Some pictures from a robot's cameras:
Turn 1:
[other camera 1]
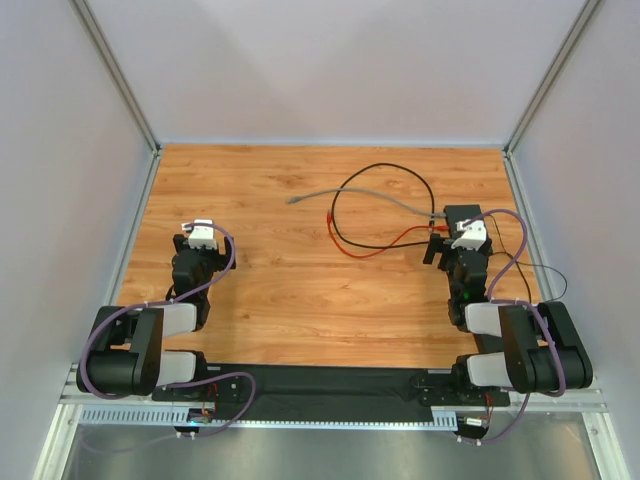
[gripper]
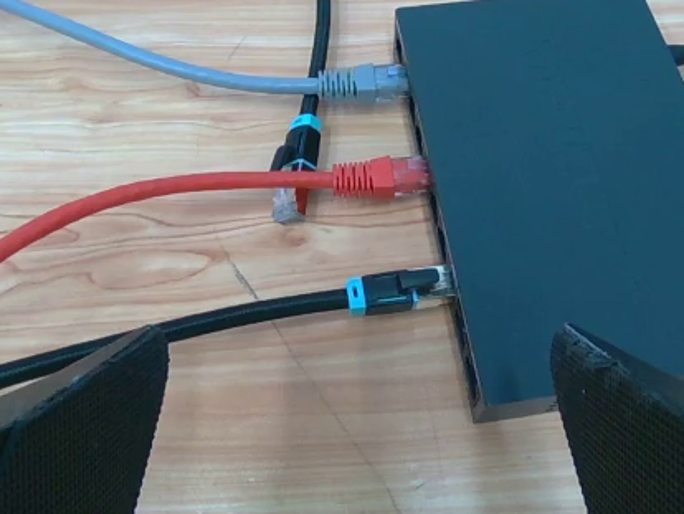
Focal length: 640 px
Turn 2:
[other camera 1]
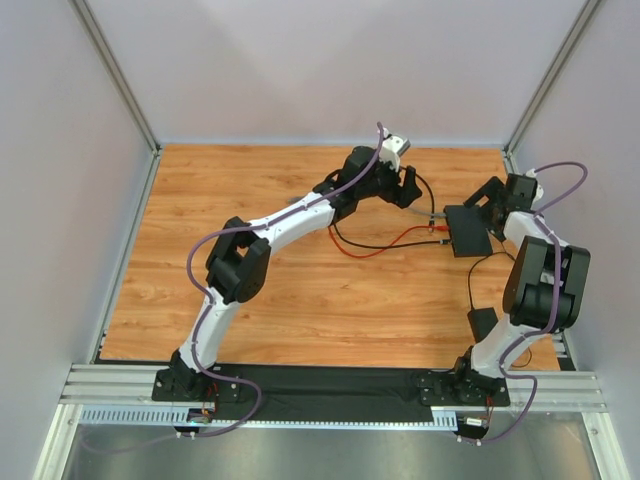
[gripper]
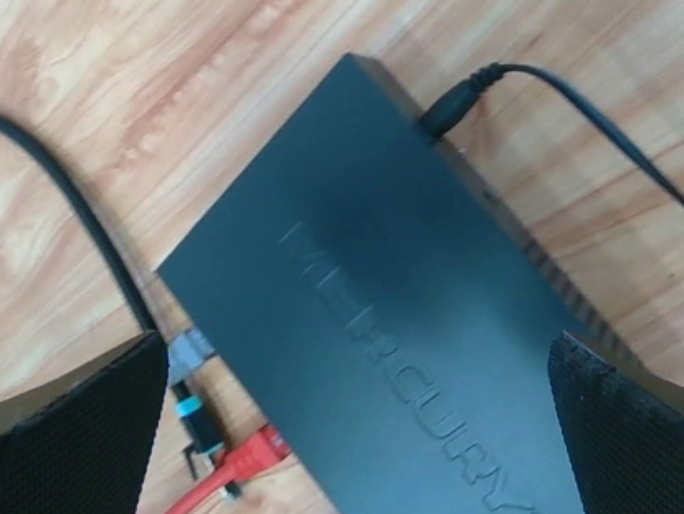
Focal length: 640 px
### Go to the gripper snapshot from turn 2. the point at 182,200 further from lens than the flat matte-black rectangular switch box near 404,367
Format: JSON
{"value": true}

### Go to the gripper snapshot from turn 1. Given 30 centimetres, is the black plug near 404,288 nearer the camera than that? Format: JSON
{"value": true}

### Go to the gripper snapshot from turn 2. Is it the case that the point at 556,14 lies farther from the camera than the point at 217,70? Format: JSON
{"value": false}

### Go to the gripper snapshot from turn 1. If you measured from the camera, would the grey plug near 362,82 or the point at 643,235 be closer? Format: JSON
{"value": "point at 643,235"}

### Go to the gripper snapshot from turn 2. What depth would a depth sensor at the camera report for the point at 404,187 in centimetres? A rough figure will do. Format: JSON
{"value_cm": 18}

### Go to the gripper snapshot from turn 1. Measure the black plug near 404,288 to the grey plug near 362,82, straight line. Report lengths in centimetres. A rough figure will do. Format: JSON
{"value_cm": 9}

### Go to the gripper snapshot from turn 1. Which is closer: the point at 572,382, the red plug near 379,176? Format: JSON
{"value": "point at 572,382"}

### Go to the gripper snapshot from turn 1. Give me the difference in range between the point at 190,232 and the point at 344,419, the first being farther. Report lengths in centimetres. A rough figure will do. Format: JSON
{"value_cm": 3}

